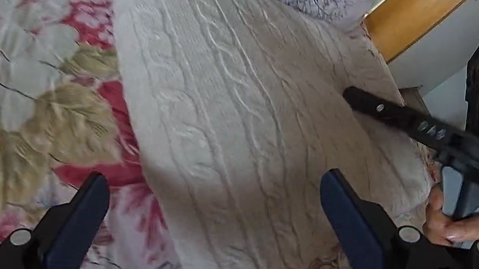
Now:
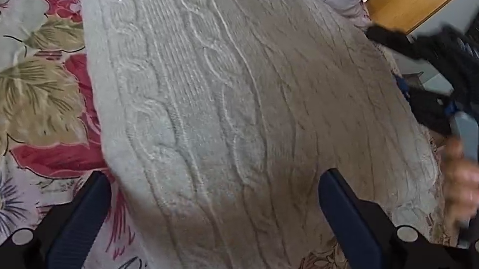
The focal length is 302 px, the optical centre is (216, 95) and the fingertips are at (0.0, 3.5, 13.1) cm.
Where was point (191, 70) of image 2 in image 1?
[224, 102]
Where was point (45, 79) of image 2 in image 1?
[81, 104]
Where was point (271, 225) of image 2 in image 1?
[288, 231]
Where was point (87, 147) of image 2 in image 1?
[122, 166]
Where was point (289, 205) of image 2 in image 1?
[303, 214]
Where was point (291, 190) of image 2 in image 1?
[305, 202]
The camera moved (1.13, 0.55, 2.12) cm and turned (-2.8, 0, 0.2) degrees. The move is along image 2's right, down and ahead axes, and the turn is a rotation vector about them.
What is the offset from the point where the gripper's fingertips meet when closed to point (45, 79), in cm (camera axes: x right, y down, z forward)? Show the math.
In image 1: (81, 104)
Lens distortion: too large to triangulate
Depth ≈ 13.2 cm
Right of the camera ≈ -8.5 cm
Down from the camera ≈ -0.8 cm
From the fingertips = (right, down, depth) - fingertips = (-8.5, -0.8, 13.2) - (0.0, 3.5, 13.1) = (-8.5, -4.3, 0.1) cm
Between the fingers? no
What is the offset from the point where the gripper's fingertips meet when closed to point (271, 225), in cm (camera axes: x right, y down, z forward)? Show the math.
In image 1: (288, 231)
Lens distortion: too large to triangulate
Depth ≈ 11.5 cm
Right of the camera ≈ 2.3 cm
Down from the camera ≈ 5.4 cm
From the fingertips = (right, down, depth) - fingertips = (2.3, 5.4, 11.5) - (0.0, 3.5, 13.1) = (2.3, 1.9, -1.6) cm
Between the fingers? maybe
